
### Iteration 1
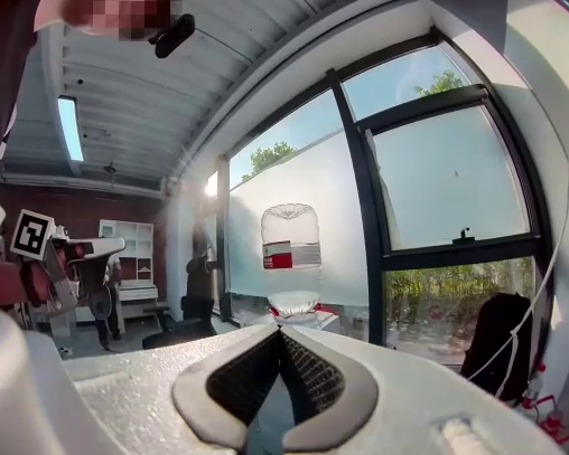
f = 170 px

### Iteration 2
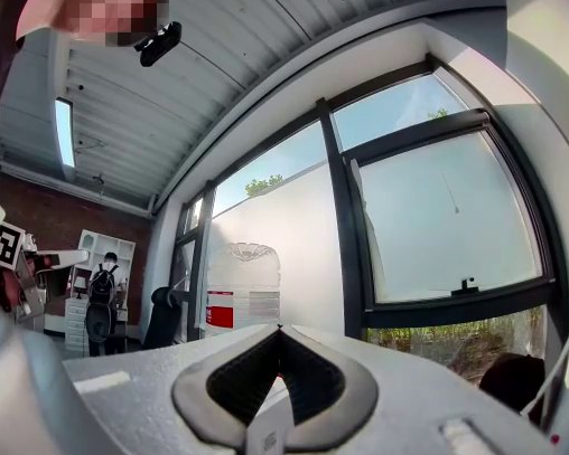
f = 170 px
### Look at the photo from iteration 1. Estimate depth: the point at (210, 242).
The camera sees the point at (210, 242) at a depth of 7.9 feet.

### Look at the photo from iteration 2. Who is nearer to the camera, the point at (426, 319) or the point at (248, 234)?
Weighing the point at (426, 319) against the point at (248, 234) for camera distance, the nearer is the point at (426, 319).

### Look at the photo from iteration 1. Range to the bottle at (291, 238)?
From the lens, the bottle at (291, 238) is about 2.0 feet away.

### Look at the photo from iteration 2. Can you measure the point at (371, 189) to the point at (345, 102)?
Straight-line distance, the point at (371, 189) to the point at (345, 102): 2.7 feet.

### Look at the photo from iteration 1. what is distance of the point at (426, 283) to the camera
In camera coordinates, the point at (426, 283) has a depth of 2.3 feet.

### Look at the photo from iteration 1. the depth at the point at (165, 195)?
Seen from the camera, the point at (165, 195) lies at a depth of 10.2 feet.

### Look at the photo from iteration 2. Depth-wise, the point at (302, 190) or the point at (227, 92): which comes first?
In the comparison between the point at (302, 190) and the point at (227, 92), the closer to the camera is the point at (302, 190).

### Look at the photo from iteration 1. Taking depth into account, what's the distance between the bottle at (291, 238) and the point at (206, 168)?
The point at (206, 168) lies at a distance from the bottle at (291, 238) of about 8.1 feet.

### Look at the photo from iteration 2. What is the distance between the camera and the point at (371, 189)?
The point at (371, 189) appears at a camera distance of 2.6 feet.

